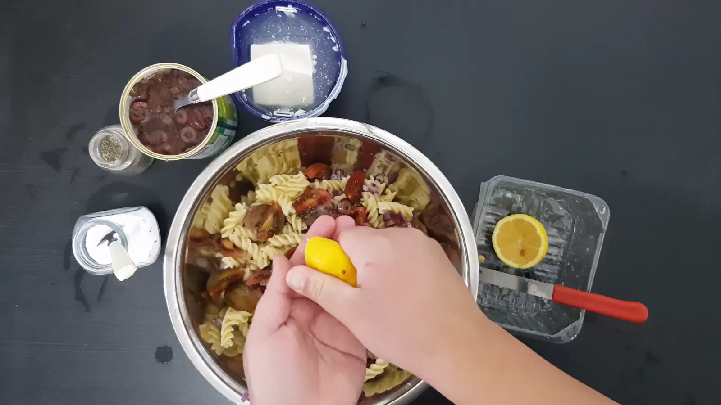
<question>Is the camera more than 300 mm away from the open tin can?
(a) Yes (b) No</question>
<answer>(a)</answer>
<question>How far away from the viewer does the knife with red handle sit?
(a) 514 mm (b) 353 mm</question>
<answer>(a)</answer>
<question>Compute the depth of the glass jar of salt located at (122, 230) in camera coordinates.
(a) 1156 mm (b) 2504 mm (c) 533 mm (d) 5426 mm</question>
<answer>(c)</answer>
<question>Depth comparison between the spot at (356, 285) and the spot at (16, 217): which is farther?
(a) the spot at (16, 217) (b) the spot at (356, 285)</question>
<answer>(a)</answer>
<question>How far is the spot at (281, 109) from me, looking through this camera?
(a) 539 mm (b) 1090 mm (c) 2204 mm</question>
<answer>(a)</answer>
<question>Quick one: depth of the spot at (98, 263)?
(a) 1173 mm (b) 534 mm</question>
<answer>(b)</answer>
